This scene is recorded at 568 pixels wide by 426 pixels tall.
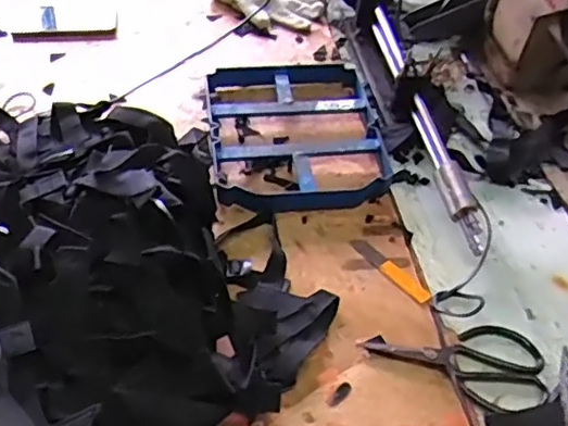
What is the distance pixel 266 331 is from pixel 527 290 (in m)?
0.30

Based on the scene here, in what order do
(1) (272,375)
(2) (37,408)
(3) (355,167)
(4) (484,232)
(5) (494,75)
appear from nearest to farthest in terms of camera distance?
(2) (37,408) < (1) (272,375) < (4) (484,232) < (3) (355,167) < (5) (494,75)

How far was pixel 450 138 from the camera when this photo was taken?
878 millimetres

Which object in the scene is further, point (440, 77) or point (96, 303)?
point (440, 77)

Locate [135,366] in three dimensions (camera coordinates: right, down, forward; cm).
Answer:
(-11.7, 12.1, 49.8)

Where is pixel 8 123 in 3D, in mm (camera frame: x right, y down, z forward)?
(-359, -117, 817)

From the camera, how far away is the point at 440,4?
100.8cm

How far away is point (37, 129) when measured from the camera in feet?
2.65

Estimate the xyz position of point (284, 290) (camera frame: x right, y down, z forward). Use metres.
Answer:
(0.000, 0.086, 0.706)

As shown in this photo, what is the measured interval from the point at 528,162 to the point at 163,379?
55.9cm

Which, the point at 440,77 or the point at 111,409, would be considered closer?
the point at 111,409

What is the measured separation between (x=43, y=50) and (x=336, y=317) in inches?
23.84

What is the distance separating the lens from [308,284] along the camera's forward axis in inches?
28.19

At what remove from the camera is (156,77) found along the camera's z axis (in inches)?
36.17

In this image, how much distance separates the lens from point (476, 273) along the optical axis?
714 millimetres

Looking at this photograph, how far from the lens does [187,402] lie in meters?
0.50

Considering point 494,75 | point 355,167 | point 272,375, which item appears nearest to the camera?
point 272,375

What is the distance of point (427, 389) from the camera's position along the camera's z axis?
0.64m

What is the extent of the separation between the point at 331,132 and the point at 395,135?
0.282 feet

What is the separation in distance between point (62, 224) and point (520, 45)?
65.7 centimetres

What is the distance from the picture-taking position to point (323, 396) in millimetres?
636

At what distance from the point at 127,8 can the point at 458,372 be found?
0.76 m
